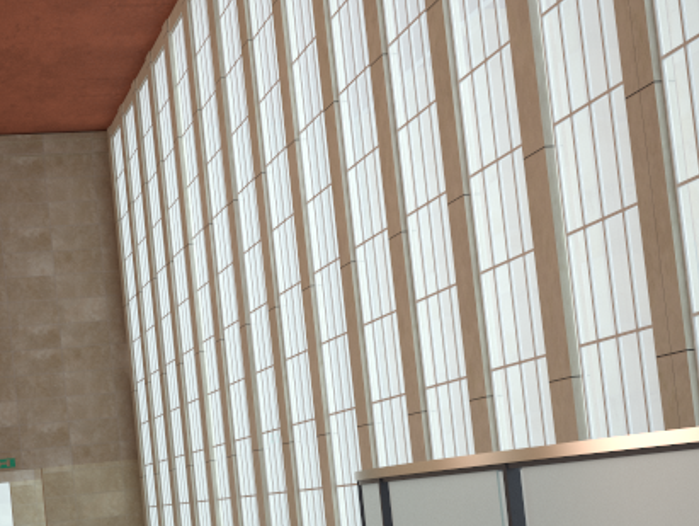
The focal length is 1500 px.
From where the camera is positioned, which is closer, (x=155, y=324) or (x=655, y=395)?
(x=655, y=395)

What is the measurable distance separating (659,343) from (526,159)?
15.5ft

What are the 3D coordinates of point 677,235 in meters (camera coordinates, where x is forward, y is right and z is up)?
(19.71, 4.20, 0.33)

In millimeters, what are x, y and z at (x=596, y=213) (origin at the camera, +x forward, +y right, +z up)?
(21989, 3526, 686)

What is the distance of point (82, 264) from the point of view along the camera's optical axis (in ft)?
201

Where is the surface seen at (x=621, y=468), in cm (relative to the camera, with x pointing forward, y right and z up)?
(897, 161, -123)

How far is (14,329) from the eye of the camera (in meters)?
60.1

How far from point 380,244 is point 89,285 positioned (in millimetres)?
32372

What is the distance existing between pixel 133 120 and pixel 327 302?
24587 mm

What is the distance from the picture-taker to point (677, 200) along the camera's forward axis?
19.8 meters

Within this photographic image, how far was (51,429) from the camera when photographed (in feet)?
196

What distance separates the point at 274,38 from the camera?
37743mm

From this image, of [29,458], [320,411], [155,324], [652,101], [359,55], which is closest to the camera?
[652,101]

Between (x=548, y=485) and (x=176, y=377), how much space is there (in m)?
43.8

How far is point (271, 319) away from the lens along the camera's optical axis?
128ft

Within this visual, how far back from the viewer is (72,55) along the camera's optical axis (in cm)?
5204

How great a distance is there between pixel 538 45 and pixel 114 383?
132 feet

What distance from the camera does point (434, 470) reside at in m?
10.8

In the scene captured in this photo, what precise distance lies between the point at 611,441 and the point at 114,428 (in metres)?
53.2

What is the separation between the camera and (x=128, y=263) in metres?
60.4

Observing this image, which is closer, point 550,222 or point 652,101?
point 652,101

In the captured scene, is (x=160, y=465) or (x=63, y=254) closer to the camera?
(x=160, y=465)

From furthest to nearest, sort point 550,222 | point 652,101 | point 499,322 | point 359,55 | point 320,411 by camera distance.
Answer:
point 320,411
point 359,55
point 499,322
point 550,222
point 652,101
